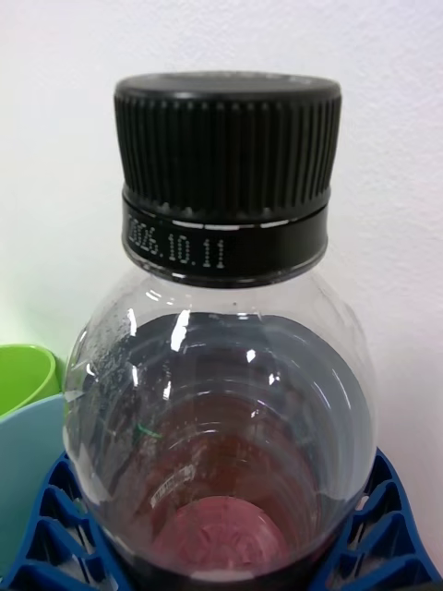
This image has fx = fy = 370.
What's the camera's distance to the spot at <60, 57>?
23.6 cm
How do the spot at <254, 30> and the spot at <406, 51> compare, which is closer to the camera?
The spot at <406, 51>
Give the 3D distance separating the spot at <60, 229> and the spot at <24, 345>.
18.1 cm
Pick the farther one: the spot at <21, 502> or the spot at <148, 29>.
The spot at <21, 502>
